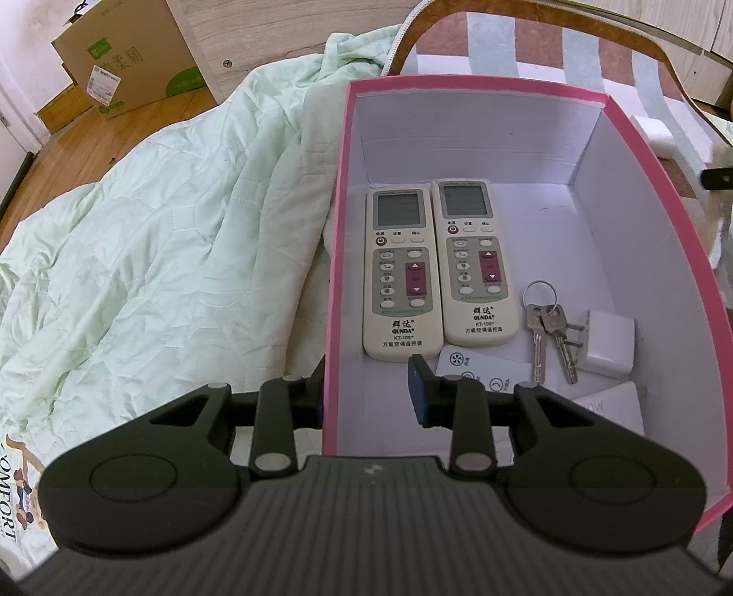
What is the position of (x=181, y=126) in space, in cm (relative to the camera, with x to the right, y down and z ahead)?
(-28.3, -24.0, 41.2)

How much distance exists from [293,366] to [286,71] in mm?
381

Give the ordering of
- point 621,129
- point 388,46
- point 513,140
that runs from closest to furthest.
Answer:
point 621,129 → point 513,140 → point 388,46

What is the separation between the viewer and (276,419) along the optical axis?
2.99 inches

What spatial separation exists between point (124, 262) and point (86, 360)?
118 millimetres

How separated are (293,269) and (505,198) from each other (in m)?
0.186

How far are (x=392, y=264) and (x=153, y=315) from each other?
227mm

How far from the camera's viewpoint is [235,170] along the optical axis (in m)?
0.303

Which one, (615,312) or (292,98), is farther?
(292,98)

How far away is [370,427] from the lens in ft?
0.662

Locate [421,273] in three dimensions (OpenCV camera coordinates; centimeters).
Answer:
(3.5, -0.9, 22.9)

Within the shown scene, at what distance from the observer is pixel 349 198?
0.177 meters

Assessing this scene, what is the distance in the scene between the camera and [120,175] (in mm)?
376

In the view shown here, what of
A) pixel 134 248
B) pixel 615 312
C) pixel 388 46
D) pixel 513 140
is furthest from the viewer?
pixel 388 46

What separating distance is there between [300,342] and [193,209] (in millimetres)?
170

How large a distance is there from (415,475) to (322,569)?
0.026m

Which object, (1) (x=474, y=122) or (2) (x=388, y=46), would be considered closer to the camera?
(1) (x=474, y=122)

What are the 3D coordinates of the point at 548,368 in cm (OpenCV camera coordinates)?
(12.0, 5.5, 20.2)

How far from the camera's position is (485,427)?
0.071m

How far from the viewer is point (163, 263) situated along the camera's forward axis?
0.935 ft

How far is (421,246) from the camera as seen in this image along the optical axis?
23.8cm

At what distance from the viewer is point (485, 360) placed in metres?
0.208

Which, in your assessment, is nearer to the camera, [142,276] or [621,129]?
[621,129]
